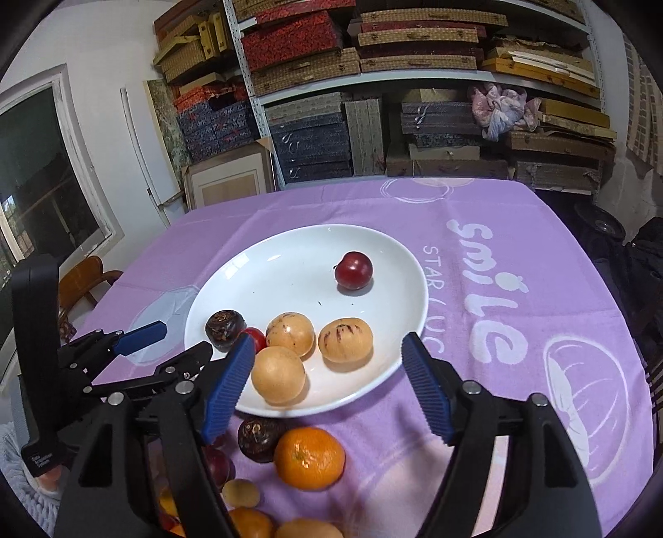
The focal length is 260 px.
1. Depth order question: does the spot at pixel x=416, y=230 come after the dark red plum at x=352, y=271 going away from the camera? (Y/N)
Y
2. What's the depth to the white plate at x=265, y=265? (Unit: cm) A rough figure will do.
33
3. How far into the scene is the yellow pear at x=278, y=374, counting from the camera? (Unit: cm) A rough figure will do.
16
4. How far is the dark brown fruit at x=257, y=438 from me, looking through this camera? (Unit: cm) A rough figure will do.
15
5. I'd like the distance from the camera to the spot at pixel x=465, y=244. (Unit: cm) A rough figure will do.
31
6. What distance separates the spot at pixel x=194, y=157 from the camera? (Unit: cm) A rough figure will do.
137
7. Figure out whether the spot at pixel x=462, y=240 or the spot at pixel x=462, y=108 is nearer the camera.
spot at pixel x=462, y=240
